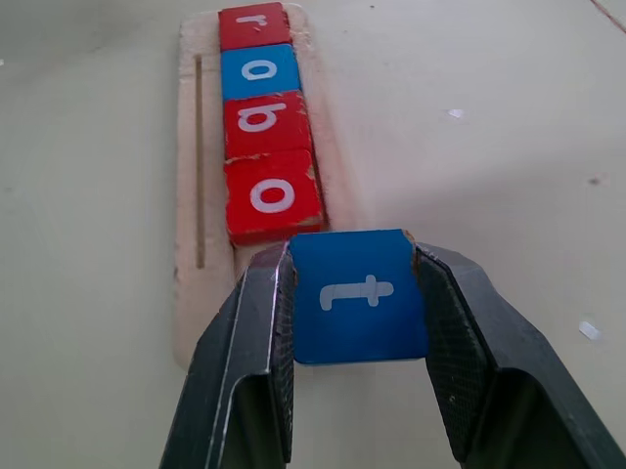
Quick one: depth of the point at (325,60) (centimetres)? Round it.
About 17 cm.
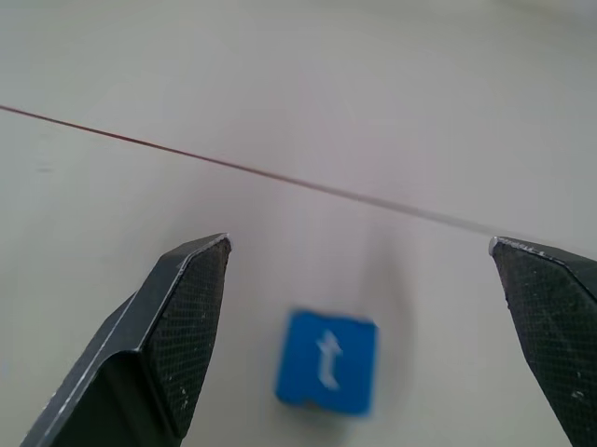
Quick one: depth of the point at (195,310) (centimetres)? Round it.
About 7 cm.
